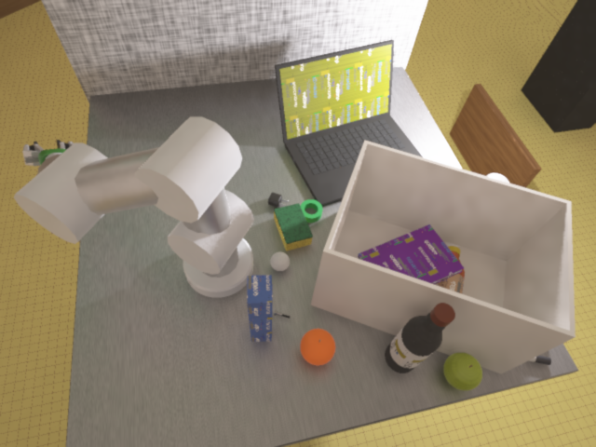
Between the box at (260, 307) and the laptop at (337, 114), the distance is 617 millimetres.
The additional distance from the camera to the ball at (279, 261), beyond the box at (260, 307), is 196 millimetres.
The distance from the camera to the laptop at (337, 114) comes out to 1054 millimetres.
